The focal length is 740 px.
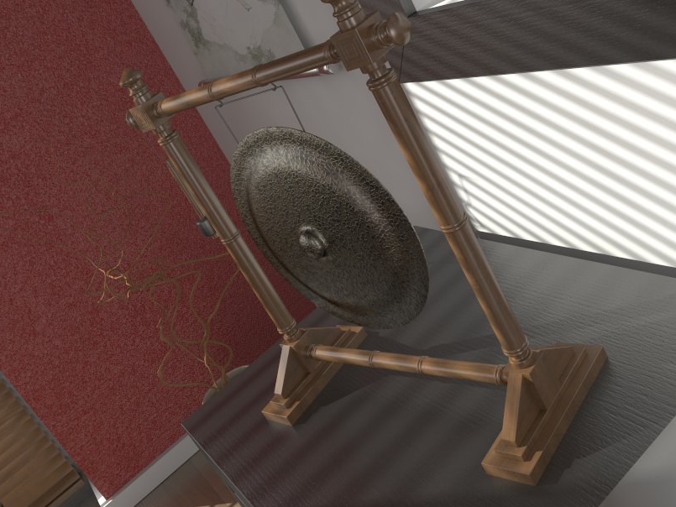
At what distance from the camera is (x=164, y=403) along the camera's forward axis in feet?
7.27

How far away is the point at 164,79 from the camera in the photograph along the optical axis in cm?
207

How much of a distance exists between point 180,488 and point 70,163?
96cm

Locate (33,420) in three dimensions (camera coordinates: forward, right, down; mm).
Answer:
(2221, -898, 490)

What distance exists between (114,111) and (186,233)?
40 cm

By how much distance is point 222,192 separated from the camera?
2208 mm

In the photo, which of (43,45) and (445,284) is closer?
(445,284)

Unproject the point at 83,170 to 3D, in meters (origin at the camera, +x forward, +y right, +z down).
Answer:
(2.01, -0.69, -0.22)

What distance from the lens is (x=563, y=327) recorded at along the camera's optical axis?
35.5 inches

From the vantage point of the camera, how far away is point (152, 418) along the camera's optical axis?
2.21m

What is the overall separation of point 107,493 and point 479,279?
178 centimetres

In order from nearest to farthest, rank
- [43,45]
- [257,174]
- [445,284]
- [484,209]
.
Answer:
[257,174]
[445,284]
[484,209]
[43,45]

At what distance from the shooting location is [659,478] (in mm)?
668

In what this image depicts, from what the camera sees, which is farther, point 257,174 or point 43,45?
point 43,45

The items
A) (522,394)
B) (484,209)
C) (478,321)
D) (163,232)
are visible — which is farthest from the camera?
(163,232)

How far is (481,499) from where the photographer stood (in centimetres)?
75

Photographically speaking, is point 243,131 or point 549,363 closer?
point 549,363

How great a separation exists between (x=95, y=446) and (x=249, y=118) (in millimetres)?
1041

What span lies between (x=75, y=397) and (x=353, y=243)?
5.07 feet

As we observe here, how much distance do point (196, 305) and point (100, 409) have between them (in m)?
0.39

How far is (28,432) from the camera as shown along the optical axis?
86.7 inches

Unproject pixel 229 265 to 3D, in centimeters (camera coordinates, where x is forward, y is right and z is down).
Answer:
(226, -33, 4)

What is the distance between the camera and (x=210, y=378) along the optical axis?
7.47 ft
